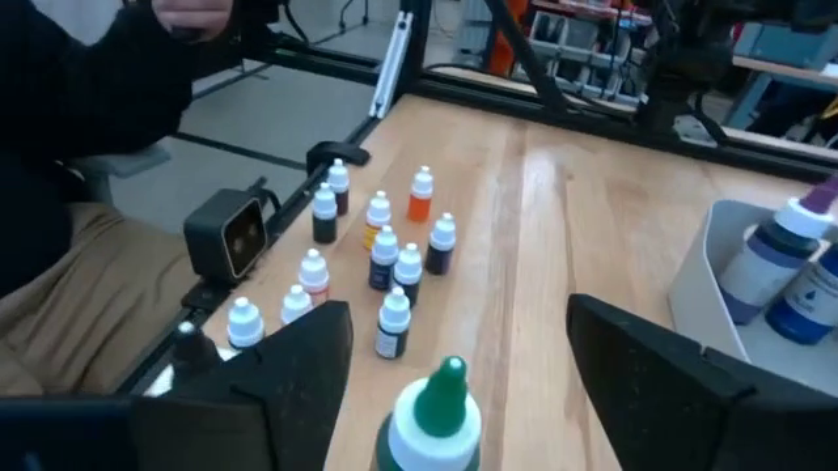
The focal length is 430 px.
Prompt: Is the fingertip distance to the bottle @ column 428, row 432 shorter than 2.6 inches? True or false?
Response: true

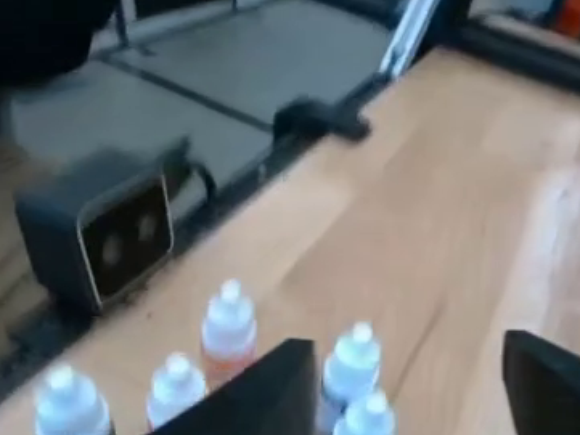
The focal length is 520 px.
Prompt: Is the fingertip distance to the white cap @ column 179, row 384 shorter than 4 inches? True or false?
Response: true

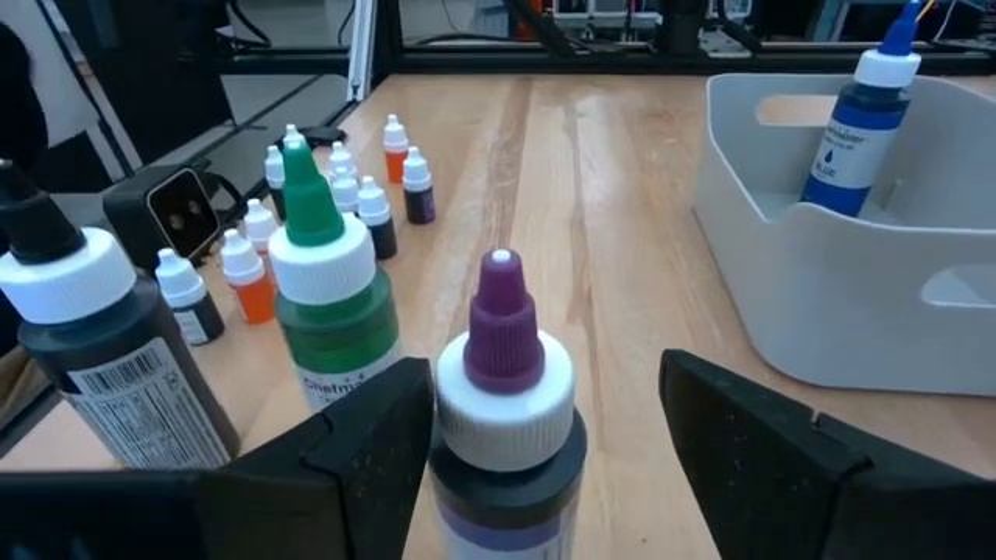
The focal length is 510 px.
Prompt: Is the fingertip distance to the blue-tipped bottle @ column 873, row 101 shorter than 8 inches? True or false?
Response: false

